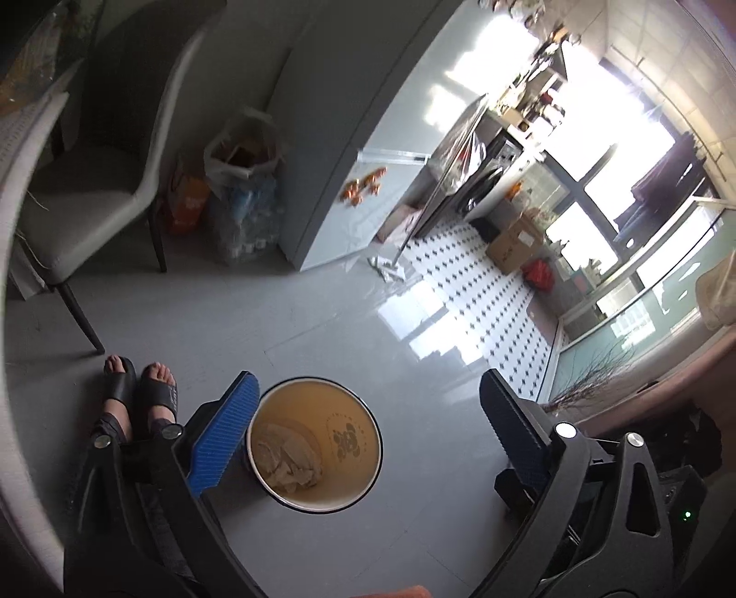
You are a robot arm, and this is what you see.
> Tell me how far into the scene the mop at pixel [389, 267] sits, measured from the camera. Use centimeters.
The mop at pixel [389, 267] sits about 142.7 centimeters away.
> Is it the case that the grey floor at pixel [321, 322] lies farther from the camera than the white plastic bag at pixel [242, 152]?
Yes
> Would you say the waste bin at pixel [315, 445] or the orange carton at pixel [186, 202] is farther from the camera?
The orange carton, I'd say.
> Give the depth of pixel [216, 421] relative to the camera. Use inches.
3.0 inches from the camera.
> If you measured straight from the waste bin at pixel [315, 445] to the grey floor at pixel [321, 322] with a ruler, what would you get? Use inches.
About 20.8 inches apart.
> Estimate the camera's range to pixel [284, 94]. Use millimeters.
808 millimeters, roughly.
